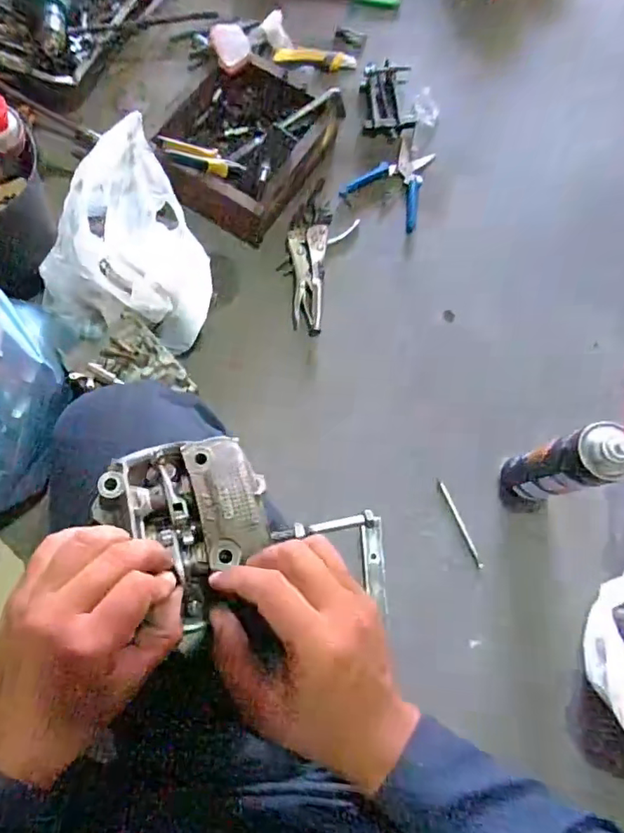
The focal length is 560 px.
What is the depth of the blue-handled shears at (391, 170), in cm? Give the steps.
Edges: (341, 189), (415, 230)
Physical size across the view ≈ 13.7 cm
Size in the image = √((415 − 341)² + (230 − 189)²) = 85 px
Distance = focal length × physical size / size in the image = 560 × 13.7 / 85 = 90.3 cm
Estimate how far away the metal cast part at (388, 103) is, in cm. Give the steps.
Edges: (387, 60), (387, 137)
Physical size across the view ≈ 12.9 cm
Size in the image = 137 − 60 = 77 px
Distance = focal length × physical size / size in the image = 560 × 12.9 / 77 = 93.8 cm
